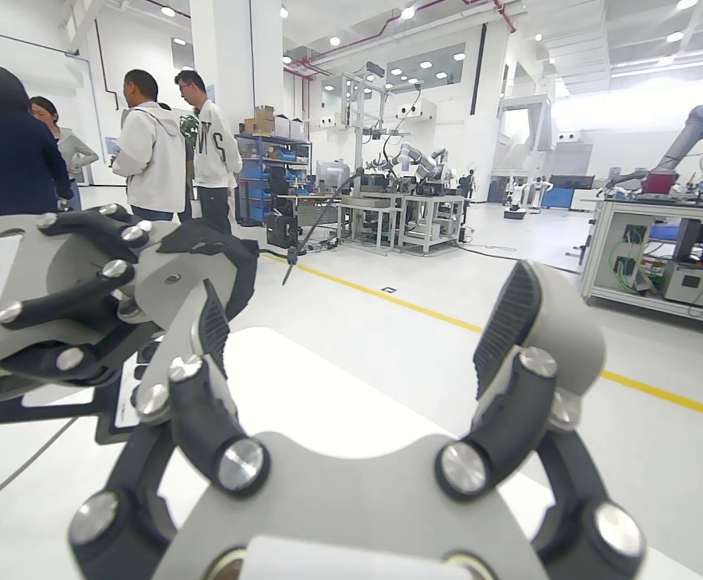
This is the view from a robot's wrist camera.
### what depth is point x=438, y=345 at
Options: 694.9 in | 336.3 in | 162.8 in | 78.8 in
78.8 in

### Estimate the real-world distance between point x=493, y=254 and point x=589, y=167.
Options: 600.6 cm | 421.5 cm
421.5 cm

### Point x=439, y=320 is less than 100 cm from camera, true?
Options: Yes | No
No

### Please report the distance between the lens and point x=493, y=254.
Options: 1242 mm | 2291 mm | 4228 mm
4228 mm

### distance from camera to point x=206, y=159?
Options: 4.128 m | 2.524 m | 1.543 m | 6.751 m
2.524 m

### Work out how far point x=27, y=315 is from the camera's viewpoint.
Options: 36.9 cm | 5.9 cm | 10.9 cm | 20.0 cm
10.9 cm

